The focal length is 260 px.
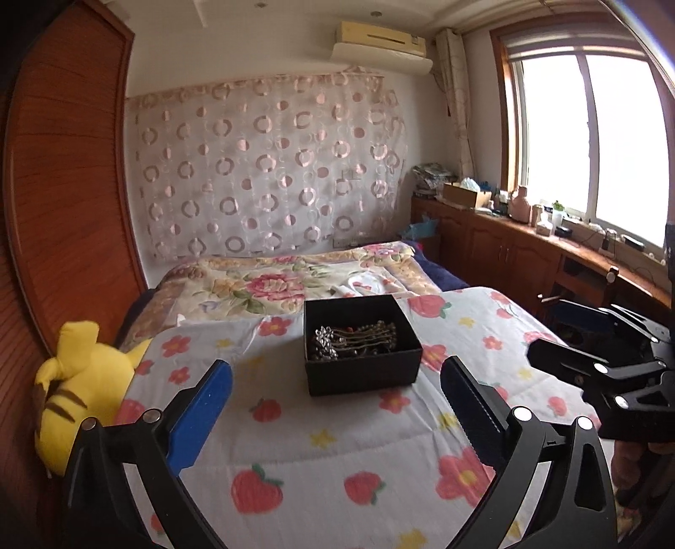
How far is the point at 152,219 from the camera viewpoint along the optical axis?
1.693 metres

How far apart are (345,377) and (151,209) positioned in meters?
2.191

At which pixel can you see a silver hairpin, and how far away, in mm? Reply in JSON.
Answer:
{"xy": [327, 340], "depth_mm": 326}

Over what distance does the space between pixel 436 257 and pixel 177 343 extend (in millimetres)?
1964

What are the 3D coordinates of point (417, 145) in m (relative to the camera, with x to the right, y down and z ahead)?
(0.731, -1.287, 2.037)

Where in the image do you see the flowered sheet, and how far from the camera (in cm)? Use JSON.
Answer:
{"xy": [338, 473], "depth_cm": 19.2}

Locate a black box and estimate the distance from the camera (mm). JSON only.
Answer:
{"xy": [363, 376], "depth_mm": 270}

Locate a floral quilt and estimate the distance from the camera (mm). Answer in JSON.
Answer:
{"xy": [287, 283], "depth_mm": 1163}

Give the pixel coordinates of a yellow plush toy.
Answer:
[80,376]

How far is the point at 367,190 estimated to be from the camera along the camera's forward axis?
2.087 meters

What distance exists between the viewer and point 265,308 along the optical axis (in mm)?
961

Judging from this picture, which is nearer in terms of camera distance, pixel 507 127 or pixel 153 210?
pixel 507 127

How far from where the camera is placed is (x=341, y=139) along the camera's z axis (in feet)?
6.100

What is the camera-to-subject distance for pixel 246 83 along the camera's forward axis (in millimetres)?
1463

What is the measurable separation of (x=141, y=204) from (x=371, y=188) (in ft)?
6.473

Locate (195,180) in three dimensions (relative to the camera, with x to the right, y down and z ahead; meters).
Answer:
(-1.104, -0.837, 1.690)

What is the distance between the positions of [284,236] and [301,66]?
1480 millimetres

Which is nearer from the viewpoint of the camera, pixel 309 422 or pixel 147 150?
pixel 309 422

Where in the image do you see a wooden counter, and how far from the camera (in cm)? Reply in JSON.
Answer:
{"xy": [527, 249], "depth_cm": 115.9}

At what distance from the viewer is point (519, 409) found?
0.062 metres

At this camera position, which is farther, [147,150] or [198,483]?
[147,150]

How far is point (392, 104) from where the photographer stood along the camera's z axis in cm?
180.5

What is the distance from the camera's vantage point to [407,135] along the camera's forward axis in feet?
6.469
